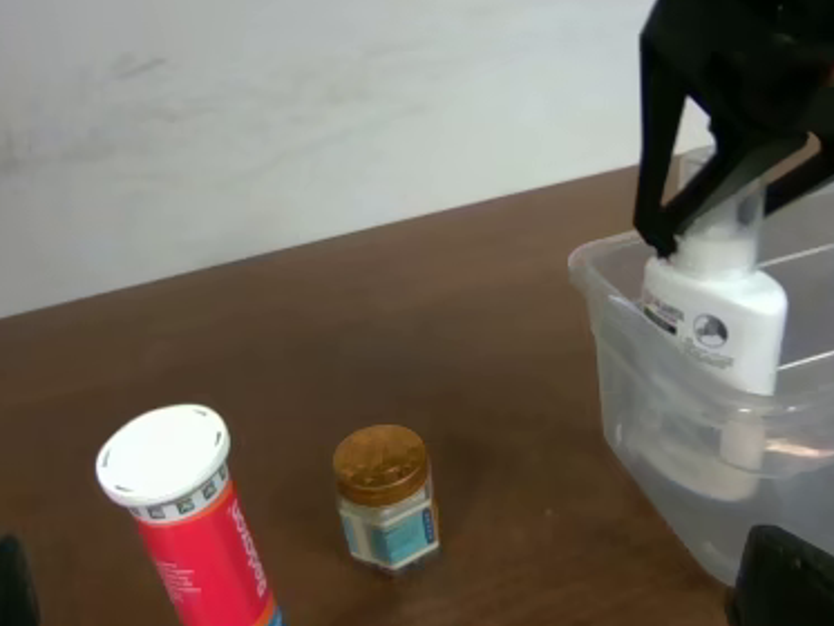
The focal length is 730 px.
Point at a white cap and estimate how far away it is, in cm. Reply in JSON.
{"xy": [168, 448], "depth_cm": 17.8}
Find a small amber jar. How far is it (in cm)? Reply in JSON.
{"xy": [381, 454], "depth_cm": 29.4}
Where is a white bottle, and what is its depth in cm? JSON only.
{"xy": [714, 300], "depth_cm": 25.3}
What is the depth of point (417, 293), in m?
0.52
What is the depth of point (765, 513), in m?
0.24
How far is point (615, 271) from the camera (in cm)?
31.8
